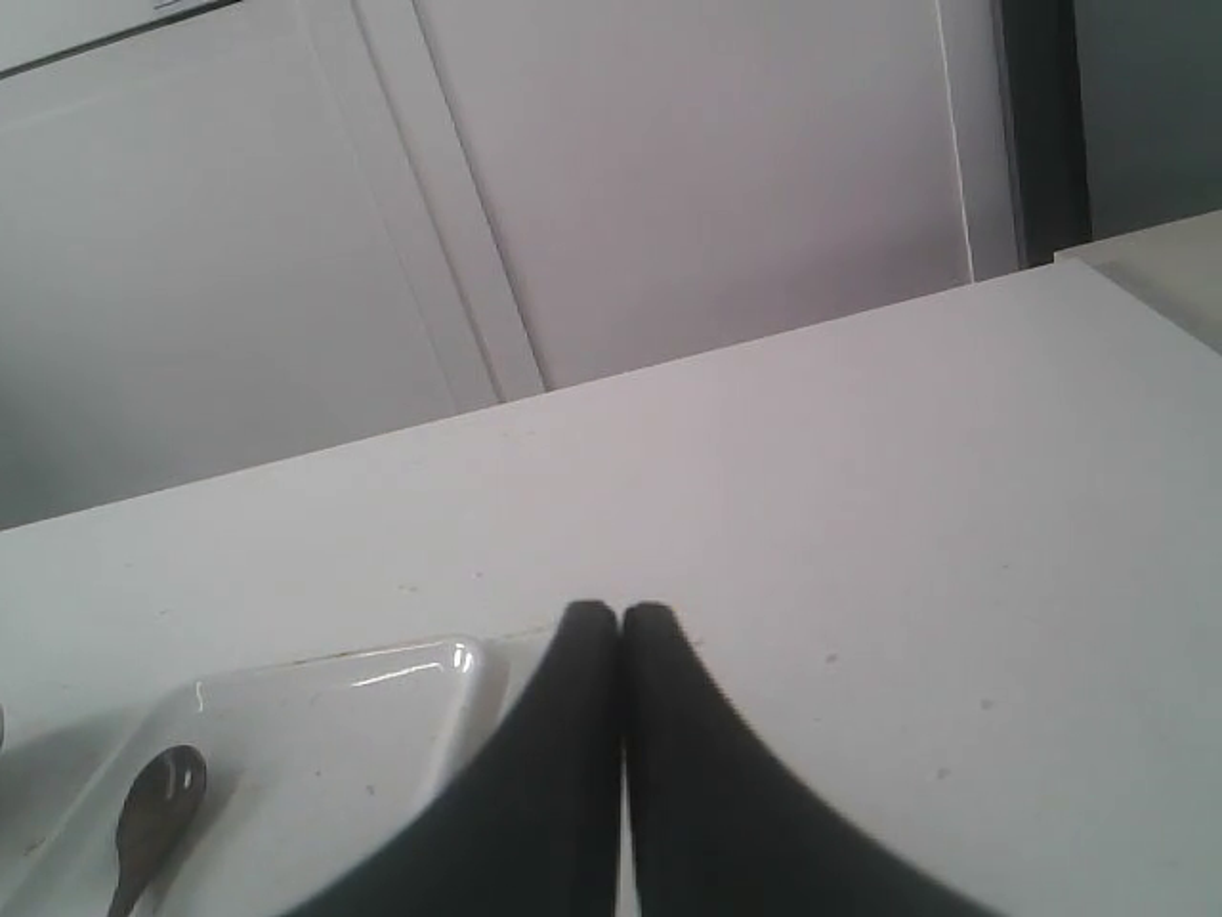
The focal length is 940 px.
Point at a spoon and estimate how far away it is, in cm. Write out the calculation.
Location: (155, 805)
Edge pixels: (119, 878), (194, 747)
Apparent size = √((194 − 119)² + (878 − 747)²) = 151 px
Actual size ≈ 6.8 cm
Distance from the camera = focal length × actual size ÷ apparent size = 940 × 6.8 ÷ 151 = 42.3 cm
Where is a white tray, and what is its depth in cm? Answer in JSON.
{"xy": [327, 767], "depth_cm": 44.4}
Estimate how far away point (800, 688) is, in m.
0.395
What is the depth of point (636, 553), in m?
0.534
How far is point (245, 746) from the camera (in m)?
0.475
